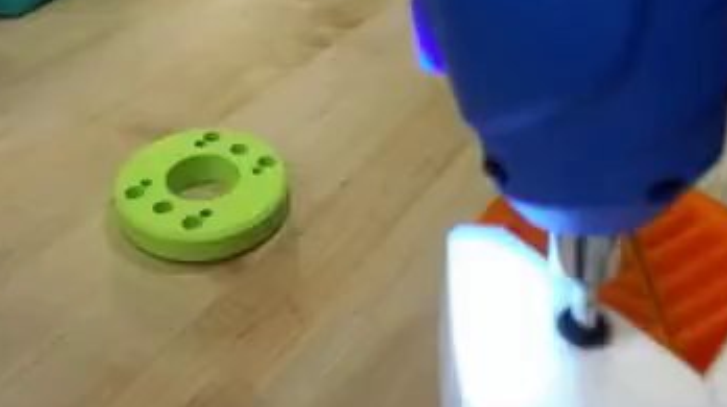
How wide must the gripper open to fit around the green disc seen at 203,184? 8.6 centimetres.
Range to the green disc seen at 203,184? 41.9 centimetres.
